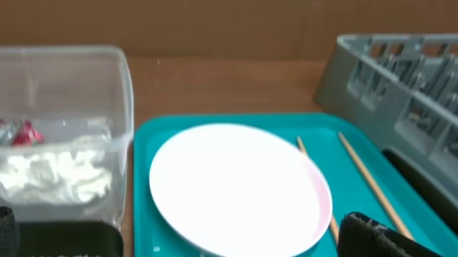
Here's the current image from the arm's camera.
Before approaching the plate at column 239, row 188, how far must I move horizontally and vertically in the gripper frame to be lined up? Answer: 6.4 cm right, then 16.5 cm down
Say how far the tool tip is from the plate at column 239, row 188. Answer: approx. 28.0 cm
